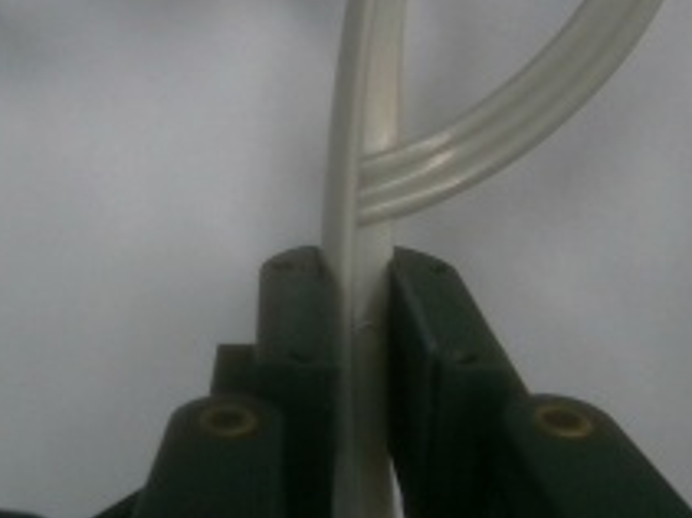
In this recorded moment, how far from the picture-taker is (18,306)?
124 millimetres

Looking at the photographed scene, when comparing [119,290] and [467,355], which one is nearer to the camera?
[467,355]

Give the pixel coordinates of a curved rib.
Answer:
[555,93]

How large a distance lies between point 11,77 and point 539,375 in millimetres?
111

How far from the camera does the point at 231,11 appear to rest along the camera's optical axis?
134mm

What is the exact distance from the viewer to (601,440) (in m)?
0.065

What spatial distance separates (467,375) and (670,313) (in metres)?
0.077

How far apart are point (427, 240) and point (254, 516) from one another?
8.1cm

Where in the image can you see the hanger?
(362,270)

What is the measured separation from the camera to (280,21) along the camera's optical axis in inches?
5.28

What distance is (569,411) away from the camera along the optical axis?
0.069 meters

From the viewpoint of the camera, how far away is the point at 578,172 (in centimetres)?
13.3

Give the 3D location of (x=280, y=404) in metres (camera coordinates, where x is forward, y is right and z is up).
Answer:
(0.071, -0.007, -0.015)

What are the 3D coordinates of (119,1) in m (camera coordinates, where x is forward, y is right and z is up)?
(0.133, -0.043, 0.049)

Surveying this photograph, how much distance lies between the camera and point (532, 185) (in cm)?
13.3

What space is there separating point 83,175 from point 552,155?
8.6cm

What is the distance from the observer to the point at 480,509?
71 mm
